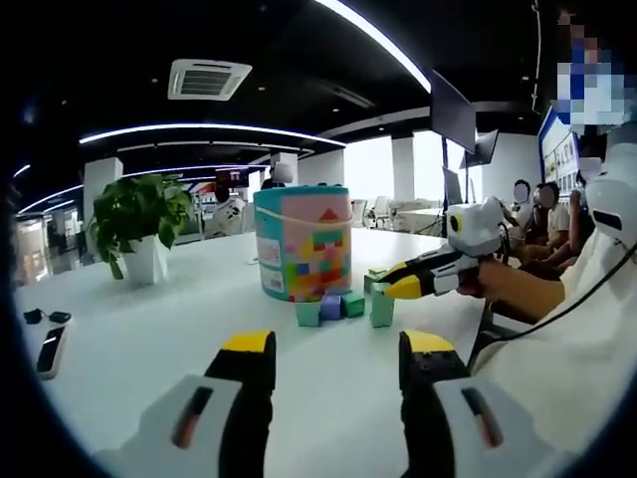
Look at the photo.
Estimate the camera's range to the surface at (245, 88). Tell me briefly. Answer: It's roughly 2.44 m from the lens.
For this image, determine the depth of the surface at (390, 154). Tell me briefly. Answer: 4.91 m or so.
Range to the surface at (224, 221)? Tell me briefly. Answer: The surface at (224, 221) sits about 2.47 m away.
